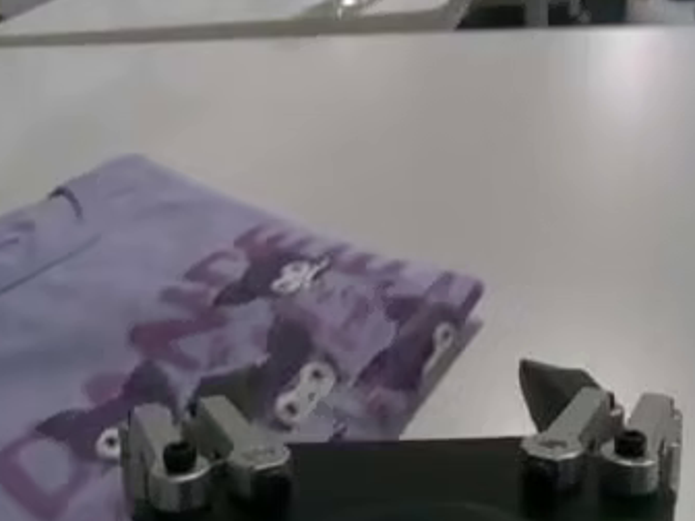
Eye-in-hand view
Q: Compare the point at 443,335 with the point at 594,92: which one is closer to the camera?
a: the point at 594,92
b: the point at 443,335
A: b
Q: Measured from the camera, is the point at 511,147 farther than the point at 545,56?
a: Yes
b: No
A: b
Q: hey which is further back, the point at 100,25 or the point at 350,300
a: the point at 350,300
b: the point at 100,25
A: b
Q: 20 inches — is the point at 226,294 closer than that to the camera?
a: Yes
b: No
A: a
